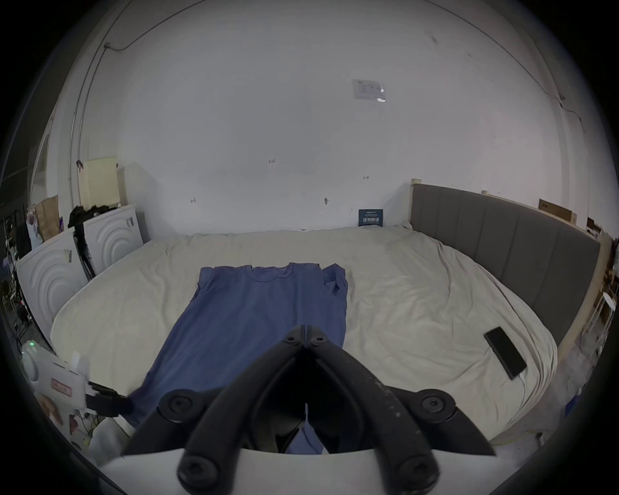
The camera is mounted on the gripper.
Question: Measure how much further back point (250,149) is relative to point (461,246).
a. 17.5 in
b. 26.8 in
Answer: a. 17.5 in

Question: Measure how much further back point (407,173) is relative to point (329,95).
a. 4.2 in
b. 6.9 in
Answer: b. 6.9 in

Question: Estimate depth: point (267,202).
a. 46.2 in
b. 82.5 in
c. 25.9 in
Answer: a. 46.2 in

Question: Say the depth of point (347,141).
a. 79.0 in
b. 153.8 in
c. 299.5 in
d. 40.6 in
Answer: d. 40.6 in

